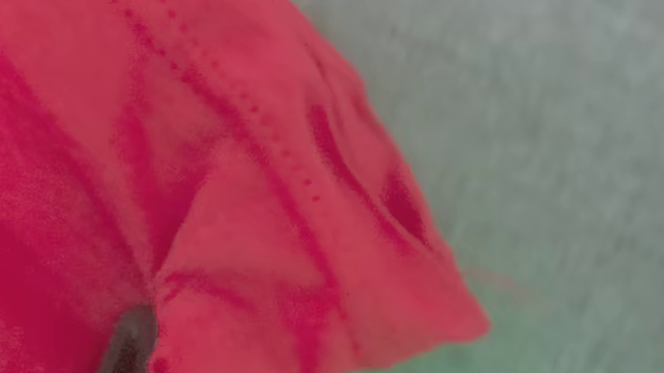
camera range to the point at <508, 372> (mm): 131
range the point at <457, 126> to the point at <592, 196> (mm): 29
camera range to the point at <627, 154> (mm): 140
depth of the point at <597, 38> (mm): 140
